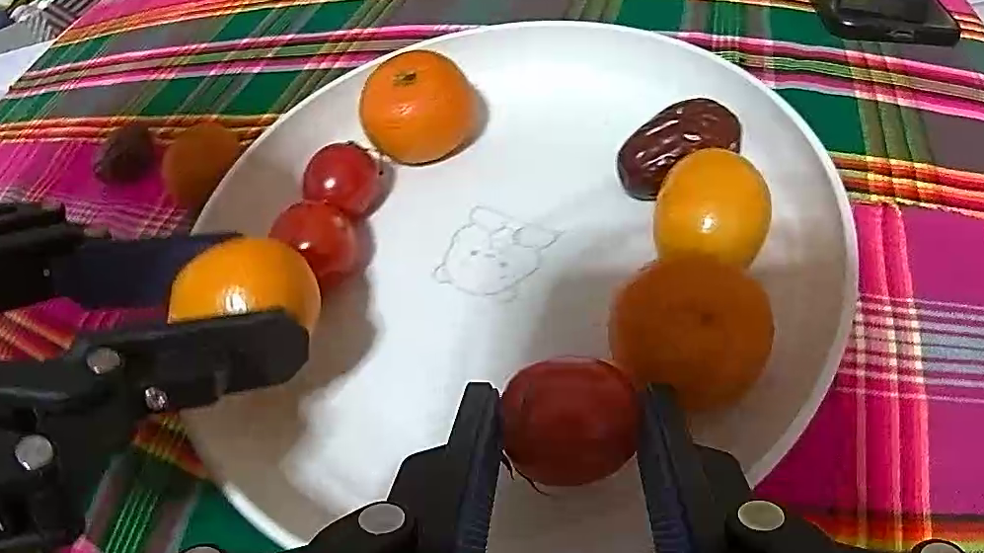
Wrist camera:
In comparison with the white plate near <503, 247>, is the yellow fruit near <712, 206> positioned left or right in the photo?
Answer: right
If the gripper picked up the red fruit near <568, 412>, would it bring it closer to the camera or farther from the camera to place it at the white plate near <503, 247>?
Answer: farther
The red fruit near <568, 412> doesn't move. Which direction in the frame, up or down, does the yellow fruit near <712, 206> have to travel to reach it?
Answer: down
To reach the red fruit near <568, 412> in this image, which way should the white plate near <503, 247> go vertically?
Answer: down
